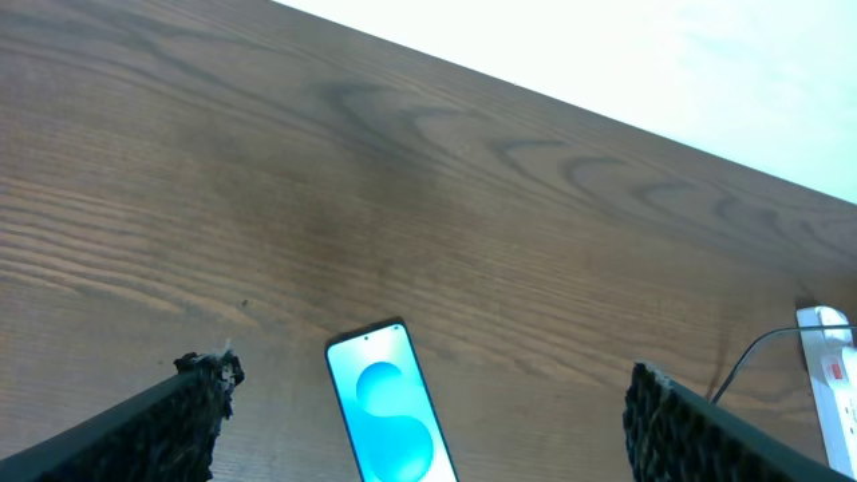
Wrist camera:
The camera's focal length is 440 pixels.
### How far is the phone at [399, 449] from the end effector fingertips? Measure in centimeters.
approx 30.2 centimetres

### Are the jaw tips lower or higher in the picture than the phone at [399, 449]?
higher

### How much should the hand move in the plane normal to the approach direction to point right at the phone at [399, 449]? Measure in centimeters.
left: 2.6 centimetres and down: 24.3 centimetres

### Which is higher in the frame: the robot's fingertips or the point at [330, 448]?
the robot's fingertips

